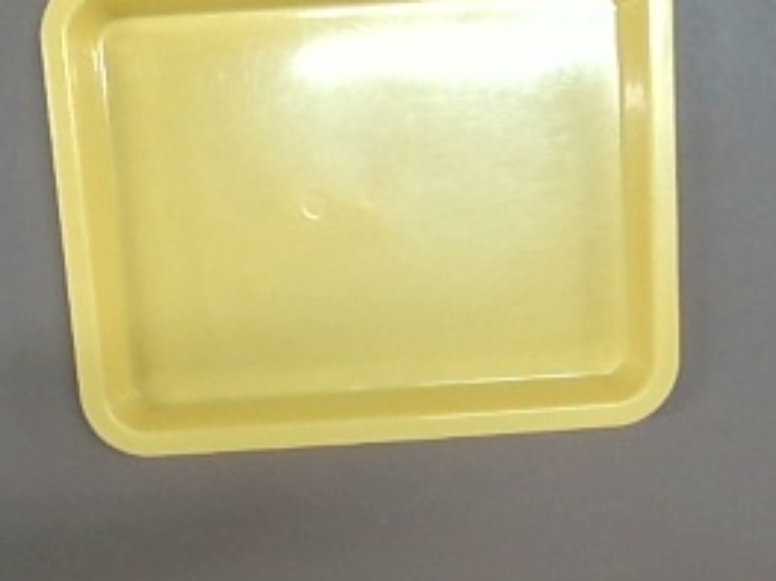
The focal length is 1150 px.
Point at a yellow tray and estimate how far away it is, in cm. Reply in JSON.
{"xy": [367, 178], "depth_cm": 63.8}
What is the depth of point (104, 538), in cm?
67.5
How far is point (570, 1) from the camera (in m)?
0.620
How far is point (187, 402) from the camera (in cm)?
66.1
